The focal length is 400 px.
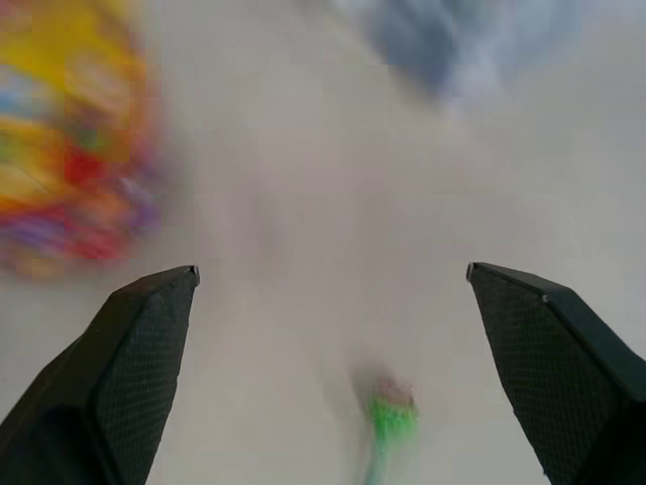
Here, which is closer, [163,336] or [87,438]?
[87,438]

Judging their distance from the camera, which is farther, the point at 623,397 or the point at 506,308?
the point at 506,308

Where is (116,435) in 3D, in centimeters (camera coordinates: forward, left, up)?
(6.1, 3.0, -3.0)

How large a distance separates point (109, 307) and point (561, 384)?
0.080 metres

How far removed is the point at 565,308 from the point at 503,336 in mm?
19

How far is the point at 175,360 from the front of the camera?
8.6cm

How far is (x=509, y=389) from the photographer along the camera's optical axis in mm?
84

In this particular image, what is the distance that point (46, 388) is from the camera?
5.7 centimetres

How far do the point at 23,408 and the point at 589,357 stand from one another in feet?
0.278

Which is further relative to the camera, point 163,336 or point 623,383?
point 163,336

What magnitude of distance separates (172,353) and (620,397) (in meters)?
0.080

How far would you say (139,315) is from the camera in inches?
2.77

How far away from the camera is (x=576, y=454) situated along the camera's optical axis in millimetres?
64

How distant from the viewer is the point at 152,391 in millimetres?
74

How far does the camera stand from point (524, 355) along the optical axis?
0.258ft

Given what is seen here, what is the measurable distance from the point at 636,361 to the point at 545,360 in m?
0.013

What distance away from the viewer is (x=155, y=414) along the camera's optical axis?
75 mm

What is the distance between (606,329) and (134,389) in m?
0.080

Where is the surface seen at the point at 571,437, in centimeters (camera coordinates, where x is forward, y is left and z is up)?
(6.5, -4.3, -3.2)

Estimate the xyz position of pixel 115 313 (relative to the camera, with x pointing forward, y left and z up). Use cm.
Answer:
(7.0, 3.5, -1.3)

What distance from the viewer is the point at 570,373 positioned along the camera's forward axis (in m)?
0.065
